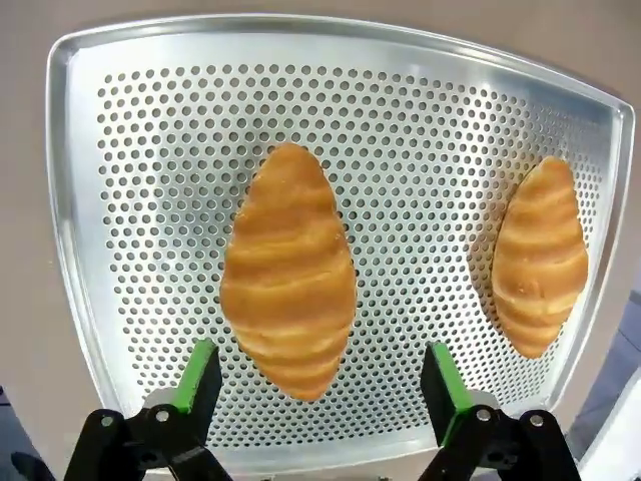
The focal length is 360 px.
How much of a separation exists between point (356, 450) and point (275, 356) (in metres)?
0.153

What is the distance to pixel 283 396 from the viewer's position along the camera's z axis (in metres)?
0.235

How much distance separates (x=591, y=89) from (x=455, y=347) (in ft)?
0.717

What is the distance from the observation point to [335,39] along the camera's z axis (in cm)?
16.6

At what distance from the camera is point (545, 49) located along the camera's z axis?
0.607ft

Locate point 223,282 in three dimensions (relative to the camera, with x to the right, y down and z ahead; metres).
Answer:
(-0.047, 0.017, 0.171)

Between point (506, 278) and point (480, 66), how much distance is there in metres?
0.130

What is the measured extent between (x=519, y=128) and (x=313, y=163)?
13.9 centimetres

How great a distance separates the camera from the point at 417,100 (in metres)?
0.184

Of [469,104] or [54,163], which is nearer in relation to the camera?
[54,163]

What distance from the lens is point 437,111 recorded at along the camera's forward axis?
0.188m

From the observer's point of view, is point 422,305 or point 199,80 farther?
point 422,305

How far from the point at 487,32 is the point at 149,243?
234mm

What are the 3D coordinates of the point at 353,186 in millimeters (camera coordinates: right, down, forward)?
(17, -33, 197)

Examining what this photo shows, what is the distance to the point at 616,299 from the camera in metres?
0.278

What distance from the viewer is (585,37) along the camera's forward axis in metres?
0.185

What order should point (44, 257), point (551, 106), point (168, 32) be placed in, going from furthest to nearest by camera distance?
point (551, 106)
point (44, 257)
point (168, 32)

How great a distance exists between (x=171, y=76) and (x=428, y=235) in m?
0.170

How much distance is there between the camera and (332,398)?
0.791 ft

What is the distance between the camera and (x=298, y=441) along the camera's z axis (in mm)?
255

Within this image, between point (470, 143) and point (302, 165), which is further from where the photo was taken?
point (470, 143)

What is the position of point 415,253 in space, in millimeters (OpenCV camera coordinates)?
(57, 3, 214)

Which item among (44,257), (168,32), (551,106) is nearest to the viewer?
(168,32)
